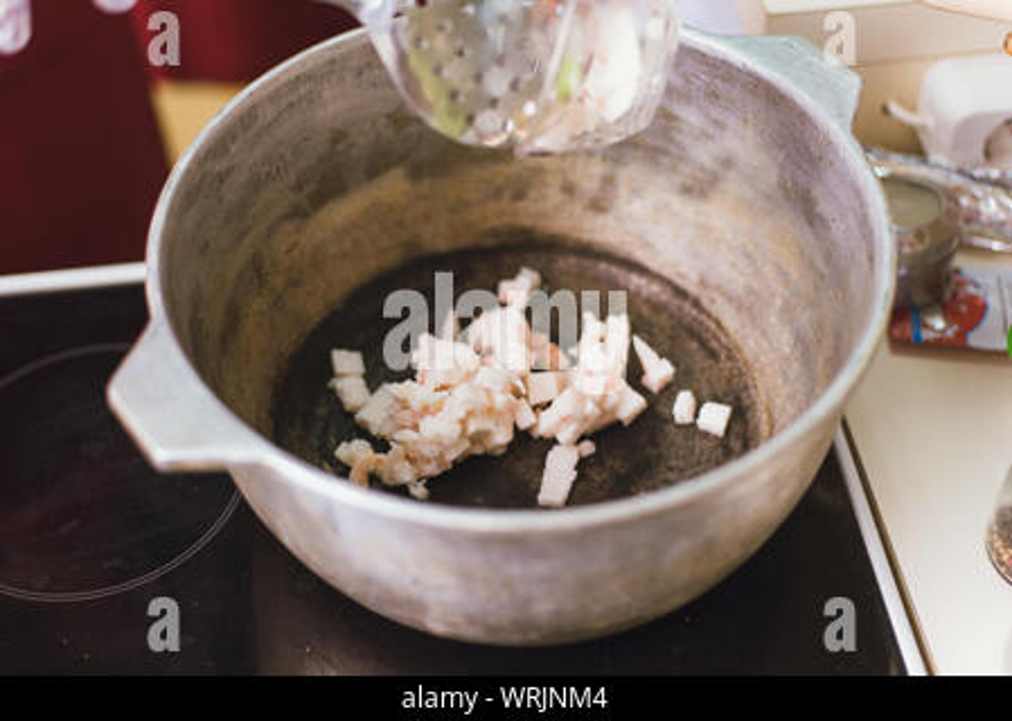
depth of the pile of chopped fat -> It's roughly 69.8 cm from the lens.
Under 200 cm from the camera, the pot handle at pixel (803,70)? Write 1 for yes and 0 for no. -> 1
how far away is pixel (796,163) from the camera in this shot -> Depth: 68.5 cm.
What's the length of the vector from the pile of chopped fat at pixel (494,395) to the pot handle at pixel (803,70)? -> 19.6 cm or so.
How far back from the lens is the pot rim? -> Maybe 52.6 cm.
How far away from the viewer does pixel (756,429) sit? -> Pixel (756,429) sits about 71.2 cm away.
